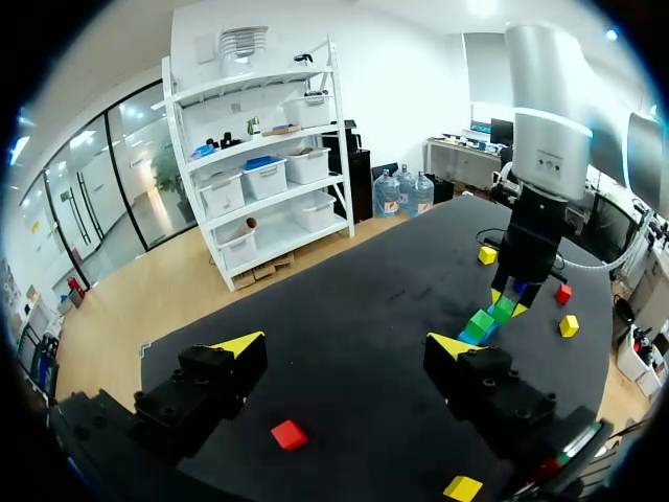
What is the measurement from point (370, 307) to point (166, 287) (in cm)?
212.4

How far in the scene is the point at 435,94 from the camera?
230.1 centimetres

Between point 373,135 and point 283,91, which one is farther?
point 373,135

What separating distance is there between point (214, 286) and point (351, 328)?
1.625 metres

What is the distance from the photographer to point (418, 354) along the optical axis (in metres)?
0.295

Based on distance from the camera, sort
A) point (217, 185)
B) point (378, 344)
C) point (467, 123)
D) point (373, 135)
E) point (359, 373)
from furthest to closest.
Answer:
point (467, 123) → point (373, 135) → point (217, 185) → point (378, 344) → point (359, 373)

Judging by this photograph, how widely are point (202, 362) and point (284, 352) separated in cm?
28.2

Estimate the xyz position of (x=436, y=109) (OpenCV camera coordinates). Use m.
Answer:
(1.311, -2.089, 2.433)

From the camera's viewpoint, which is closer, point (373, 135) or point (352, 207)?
point (352, 207)

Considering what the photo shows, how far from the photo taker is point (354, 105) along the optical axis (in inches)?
77.77

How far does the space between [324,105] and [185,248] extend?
2.172 metres

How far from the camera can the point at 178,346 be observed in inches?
12.29

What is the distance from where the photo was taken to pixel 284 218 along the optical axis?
192.9 centimetres

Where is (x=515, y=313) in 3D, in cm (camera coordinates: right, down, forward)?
(25.9, 8.7, 25.0)

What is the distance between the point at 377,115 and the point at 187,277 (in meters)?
2.640

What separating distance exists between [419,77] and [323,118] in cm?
198.1

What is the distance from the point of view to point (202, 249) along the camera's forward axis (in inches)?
80.58

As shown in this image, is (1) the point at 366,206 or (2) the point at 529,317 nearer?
(2) the point at 529,317

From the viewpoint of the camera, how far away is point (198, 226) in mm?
2581

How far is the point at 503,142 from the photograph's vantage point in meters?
1.913

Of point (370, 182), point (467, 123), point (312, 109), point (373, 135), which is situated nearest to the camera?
point (312, 109)

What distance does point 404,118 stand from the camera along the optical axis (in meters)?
2.314

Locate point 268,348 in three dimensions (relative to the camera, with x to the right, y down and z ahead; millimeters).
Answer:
(-125, 152, 322)
